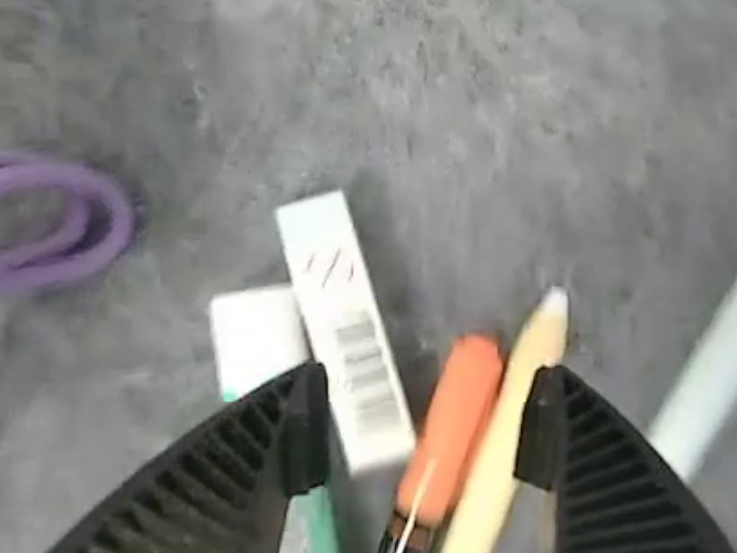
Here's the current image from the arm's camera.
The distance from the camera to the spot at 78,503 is 19.4 cm.
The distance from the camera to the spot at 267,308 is 17.8 cm.
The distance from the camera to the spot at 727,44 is 18.9 cm.
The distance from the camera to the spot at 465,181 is 19.1 cm.
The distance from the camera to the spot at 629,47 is 19.0 cm.
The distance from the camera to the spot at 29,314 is 19.3 cm.
